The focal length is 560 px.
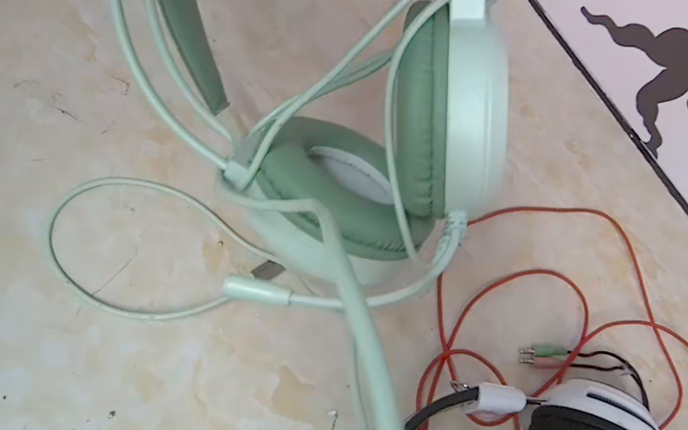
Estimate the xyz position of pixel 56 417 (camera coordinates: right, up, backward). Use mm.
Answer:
(-173, -114, -370)

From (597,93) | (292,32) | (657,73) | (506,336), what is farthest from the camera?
(597,93)

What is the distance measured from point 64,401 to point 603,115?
589 millimetres

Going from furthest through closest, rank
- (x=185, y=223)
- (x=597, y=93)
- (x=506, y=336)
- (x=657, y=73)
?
(x=597, y=93)
(x=657, y=73)
(x=506, y=336)
(x=185, y=223)

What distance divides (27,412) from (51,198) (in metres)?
0.131

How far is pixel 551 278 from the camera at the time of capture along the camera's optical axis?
52.6cm

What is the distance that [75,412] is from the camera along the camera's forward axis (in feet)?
1.226

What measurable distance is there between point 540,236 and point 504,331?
104 mm

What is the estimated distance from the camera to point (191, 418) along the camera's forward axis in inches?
15.44

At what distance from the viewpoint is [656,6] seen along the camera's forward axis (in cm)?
59.4

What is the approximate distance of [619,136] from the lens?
2.067ft

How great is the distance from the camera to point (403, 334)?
45.9 centimetres

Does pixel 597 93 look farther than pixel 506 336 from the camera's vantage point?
Yes

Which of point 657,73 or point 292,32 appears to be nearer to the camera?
point 292,32

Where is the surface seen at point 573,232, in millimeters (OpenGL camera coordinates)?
(237, -15, -554)

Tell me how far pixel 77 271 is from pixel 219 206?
0.340ft

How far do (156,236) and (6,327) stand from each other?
0.334 ft

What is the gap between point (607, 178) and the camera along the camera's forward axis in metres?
0.597

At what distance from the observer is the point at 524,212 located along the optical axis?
0.542 meters

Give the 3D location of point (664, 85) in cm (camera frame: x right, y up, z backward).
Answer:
(38.5, 14.6, -62.6)

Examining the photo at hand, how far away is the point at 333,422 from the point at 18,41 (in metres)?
0.356

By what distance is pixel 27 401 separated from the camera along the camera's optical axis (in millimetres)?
368

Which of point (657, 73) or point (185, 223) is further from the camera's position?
point (657, 73)
